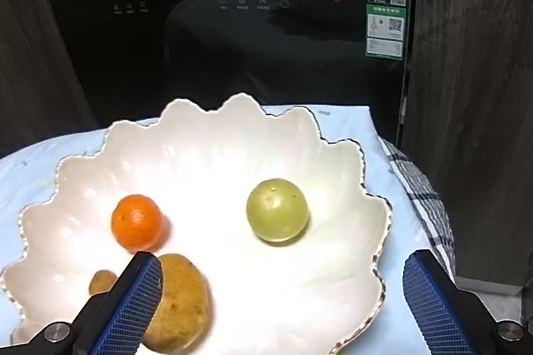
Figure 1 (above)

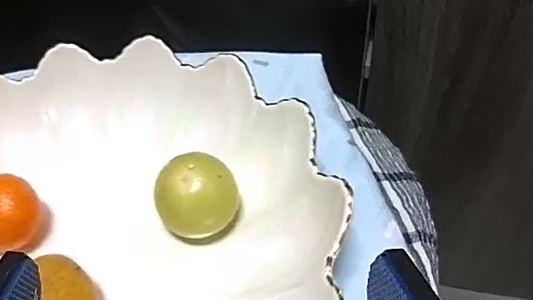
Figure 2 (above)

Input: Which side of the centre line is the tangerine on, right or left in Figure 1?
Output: left
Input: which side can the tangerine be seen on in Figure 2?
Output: left
